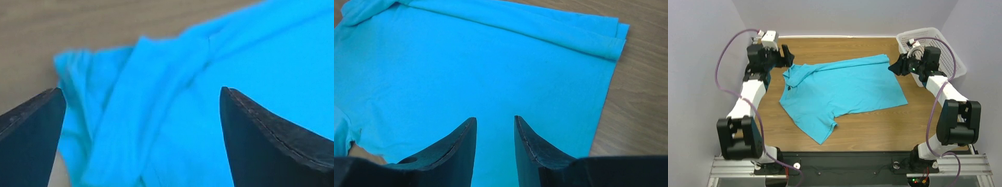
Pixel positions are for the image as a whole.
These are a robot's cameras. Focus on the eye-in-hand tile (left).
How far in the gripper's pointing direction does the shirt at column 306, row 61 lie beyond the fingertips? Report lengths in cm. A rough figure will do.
Approx. 17cm
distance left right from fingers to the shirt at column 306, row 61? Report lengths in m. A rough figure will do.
0.19m to the right
